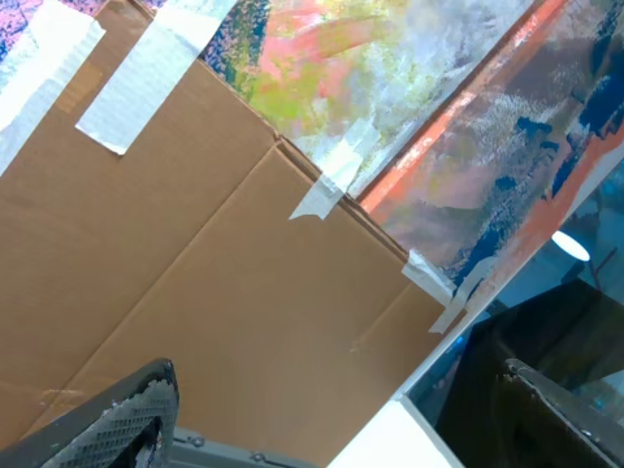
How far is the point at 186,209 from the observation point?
48.8cm

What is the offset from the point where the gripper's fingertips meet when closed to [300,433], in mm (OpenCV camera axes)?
(-24, 347, 710)

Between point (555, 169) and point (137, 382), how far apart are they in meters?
0.874

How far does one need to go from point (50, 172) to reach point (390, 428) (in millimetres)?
795

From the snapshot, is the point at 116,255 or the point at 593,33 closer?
the point at 116,255

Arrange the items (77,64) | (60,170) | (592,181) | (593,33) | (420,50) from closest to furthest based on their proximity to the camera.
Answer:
(77,64) → (60,170) → (420,50) → (593,33) → (592,181)

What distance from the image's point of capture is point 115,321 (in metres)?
0.516

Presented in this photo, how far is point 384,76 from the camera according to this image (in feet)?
1.731

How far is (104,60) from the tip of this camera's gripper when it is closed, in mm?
393

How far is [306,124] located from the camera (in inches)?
20.12

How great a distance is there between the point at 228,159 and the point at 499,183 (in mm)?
492

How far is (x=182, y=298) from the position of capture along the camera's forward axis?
1.779 feet

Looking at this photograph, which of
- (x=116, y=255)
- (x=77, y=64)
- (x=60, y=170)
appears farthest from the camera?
(x=116, y=255)

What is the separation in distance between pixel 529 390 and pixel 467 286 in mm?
804

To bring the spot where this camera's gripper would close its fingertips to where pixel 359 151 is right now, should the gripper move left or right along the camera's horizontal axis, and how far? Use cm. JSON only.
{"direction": "right", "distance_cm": 6.0}

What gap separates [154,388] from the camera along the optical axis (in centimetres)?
8.6

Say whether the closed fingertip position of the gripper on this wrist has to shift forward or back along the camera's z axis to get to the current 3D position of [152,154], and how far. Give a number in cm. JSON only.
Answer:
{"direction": "forward", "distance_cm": 34.7}

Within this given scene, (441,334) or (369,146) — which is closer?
(369,146)

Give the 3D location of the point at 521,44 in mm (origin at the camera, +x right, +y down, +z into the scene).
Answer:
(310, -280, 605)

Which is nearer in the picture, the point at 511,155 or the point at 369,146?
the point at 369,146

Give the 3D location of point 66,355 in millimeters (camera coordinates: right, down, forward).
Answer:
(-288, 143, 508)

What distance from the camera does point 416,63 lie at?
0.540m

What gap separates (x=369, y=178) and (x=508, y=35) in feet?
0.942

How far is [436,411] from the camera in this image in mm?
881

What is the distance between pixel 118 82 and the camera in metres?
0.397

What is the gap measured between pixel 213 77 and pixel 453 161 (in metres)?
0.392

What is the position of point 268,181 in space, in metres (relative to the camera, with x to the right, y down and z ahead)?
(-0.052, -0.064, 0.519)
